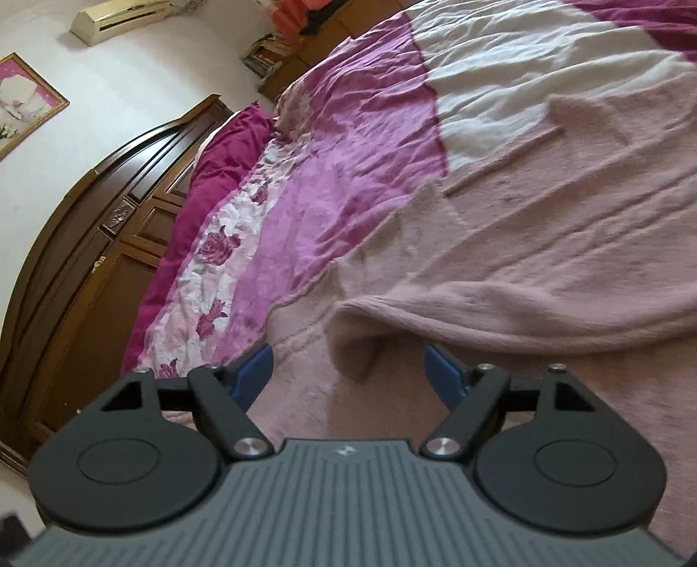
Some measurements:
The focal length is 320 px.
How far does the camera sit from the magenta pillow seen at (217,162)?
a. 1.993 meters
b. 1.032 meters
b
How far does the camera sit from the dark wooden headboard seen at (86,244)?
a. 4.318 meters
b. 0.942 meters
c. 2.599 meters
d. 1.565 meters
b
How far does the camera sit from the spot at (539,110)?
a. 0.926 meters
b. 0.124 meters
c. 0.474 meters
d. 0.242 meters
d
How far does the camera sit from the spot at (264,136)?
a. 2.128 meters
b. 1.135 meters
b
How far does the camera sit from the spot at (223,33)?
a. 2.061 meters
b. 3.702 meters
a
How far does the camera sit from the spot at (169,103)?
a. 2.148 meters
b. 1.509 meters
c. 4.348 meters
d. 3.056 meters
b
